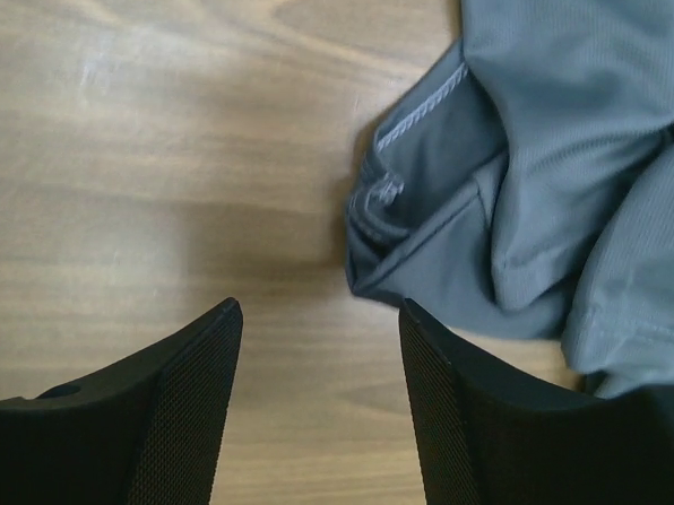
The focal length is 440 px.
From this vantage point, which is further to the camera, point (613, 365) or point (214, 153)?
point (613, 365)

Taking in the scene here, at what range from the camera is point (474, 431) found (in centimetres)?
6.7

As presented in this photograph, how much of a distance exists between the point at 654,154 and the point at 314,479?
192mm

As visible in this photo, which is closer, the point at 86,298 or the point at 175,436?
the point at 175,436

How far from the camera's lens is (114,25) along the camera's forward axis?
13.5cm

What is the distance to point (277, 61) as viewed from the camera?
14.7cm

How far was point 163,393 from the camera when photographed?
82mm

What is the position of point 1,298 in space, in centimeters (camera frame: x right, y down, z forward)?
(-11.8, 1.6, 15.4)

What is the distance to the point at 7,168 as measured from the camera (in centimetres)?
14.2

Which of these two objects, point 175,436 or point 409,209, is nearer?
point 175,436

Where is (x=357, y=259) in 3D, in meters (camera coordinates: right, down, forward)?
(0.007, 0.002, 0.158)

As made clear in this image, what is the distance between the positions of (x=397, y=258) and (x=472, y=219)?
2.9 cm

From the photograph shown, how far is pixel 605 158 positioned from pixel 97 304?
0.619 ft

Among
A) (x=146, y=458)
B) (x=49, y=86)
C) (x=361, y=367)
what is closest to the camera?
(x=146, y=458)

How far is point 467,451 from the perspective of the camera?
0.231ft

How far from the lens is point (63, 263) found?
0.505ft

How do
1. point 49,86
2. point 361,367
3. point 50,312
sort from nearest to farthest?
point 49,86 < point 50,312 < point 361,367

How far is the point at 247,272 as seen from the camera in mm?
167

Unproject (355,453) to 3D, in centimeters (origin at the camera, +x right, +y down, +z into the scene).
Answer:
(0.9, 9.3, 20.3)

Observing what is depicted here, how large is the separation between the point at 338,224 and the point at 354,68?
0.055m

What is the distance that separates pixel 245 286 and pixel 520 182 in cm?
10.4

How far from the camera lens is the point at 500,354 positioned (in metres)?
0.200

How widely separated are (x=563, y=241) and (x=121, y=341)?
0.169m
